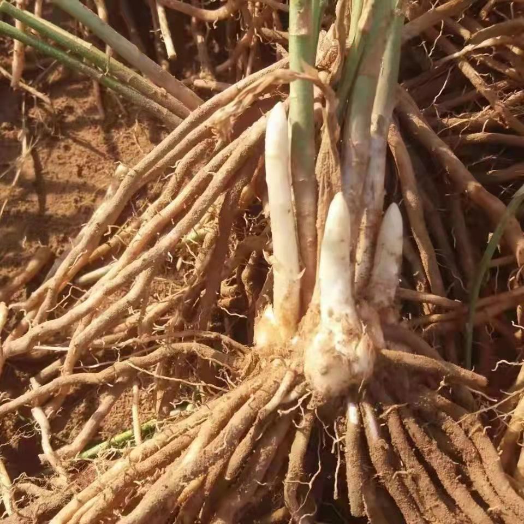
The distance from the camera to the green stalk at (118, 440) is 0.574 meters.
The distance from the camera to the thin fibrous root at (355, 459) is 0.483 meters.
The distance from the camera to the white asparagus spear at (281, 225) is 0.490 meters.
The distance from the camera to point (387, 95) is 0.500 meters.
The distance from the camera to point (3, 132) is 0.670 meters.
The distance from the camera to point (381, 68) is 0.498 meters.
